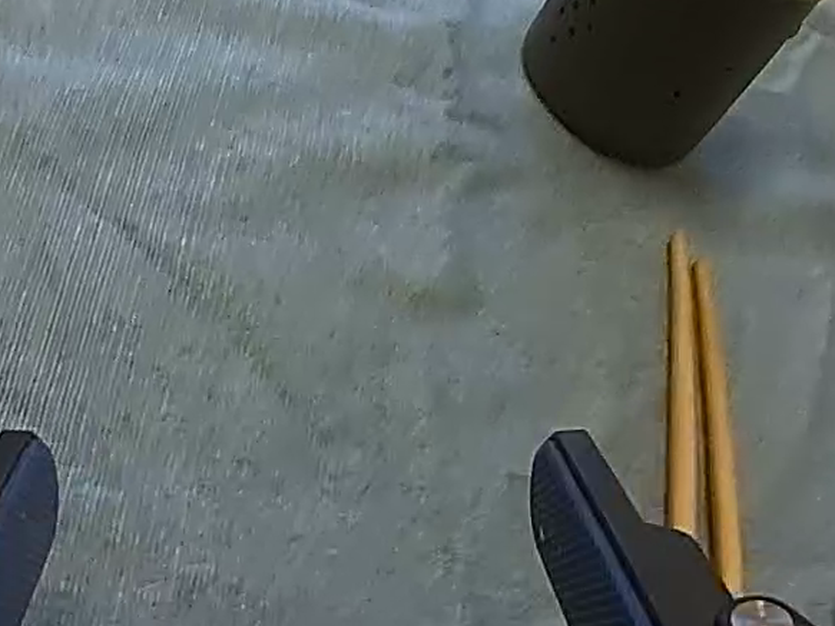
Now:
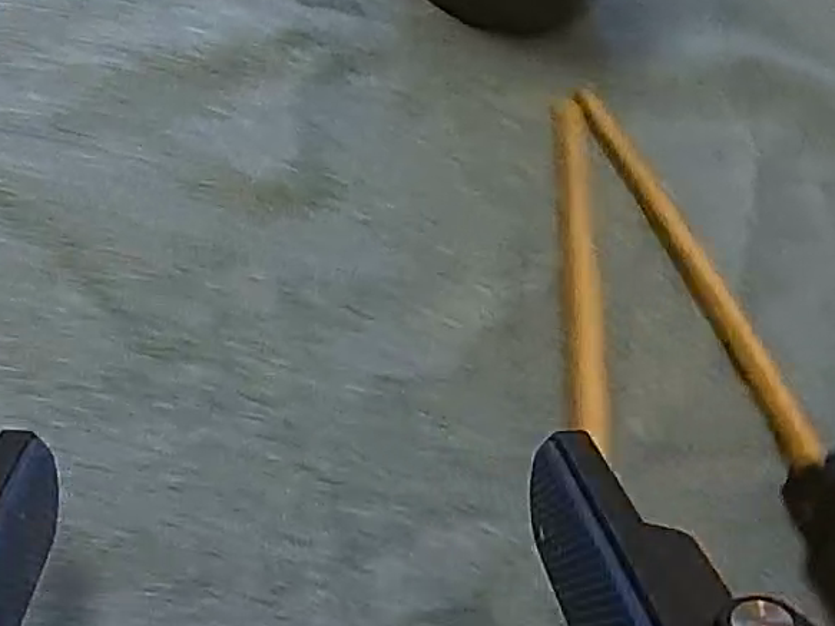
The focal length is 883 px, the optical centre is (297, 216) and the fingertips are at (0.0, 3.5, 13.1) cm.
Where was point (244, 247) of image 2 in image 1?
[397, 345]
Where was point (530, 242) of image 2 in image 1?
[639, 361]
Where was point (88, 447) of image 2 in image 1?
[256, 517]
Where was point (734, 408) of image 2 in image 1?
[797, 523]
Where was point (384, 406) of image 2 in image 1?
[512, 500]
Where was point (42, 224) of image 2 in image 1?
[217, 305]
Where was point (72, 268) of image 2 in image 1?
[245, 350]
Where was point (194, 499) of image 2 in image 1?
[346, 571]
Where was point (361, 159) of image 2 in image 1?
[499, 272]
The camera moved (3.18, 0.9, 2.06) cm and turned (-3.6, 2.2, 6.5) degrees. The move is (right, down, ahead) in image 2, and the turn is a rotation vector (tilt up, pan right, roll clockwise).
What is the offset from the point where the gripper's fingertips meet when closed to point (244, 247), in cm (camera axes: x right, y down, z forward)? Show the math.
Match in image 1: (397, 345)
Lens distortion: small
Without the rotation = (397, 345) rotated by (3.6, -2.2, -6.5) degrees = (373, 278)
Shift in x = 373 - 244 = 129 px
Pixels from centre = 373 - 297 = 76 px
Depth = (focal length * move right - pixels from centre * move ahead) / shift = (883 * 3.18 - 76 * 2.06) / 129 = (2807.94 - 156.56) / 129 = 2651.38 / 129 = 20.6 cm
Right of the camera = (x - centre x) * depth / focal length = (244 - 297) * 20.6 / 883 = -1.2 cm
Down from the camera = (y - centre y) * depth / focal length = (247 - 216) * 20.6 / 883 = 0.7 cm
From the fingertips = (right, down, depth) - fingertips = (-1.2, 0.7, 20.6) - (0.0, 3.5, 13.1) = (-1.2, -2.8, 7.5) cm
If I closed now, would that point be between the fingertips? no
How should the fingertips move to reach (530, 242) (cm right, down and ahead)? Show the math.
Match in image 1: (639, 361)
Lens distortion: too large to triangulate
Depth: about 22.1 cm
Right of the camera: about 6.0 cm
Down from the camera: about 0.6 cm
From the fingertips = (right, down, depth) - fingertips = (6.0, 0.6, 22.1) - (0.0, 3.5, 13.1) = (6.0, -2.9, 9.0) cm
If I closed now, would that point be between the fingertips? no
